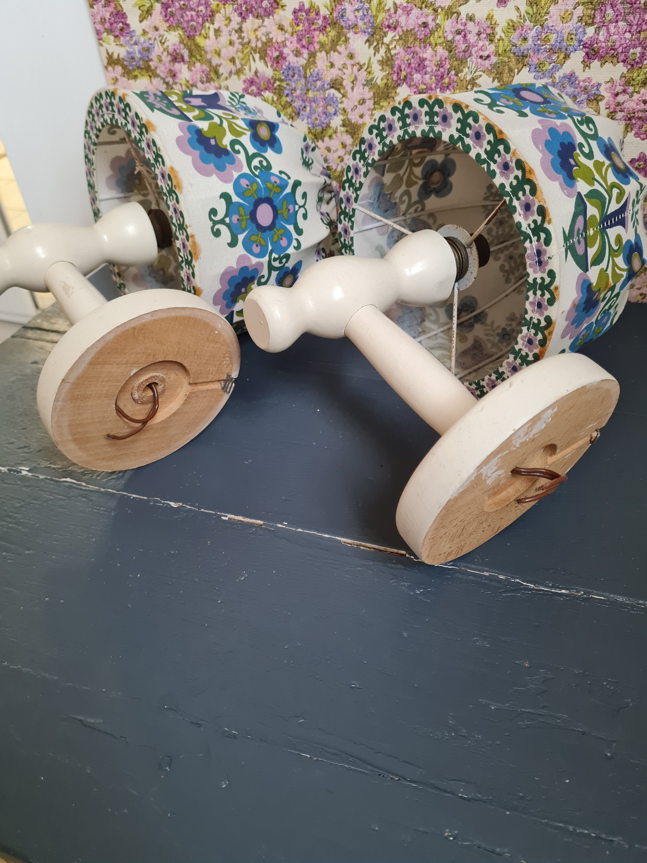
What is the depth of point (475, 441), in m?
0.318
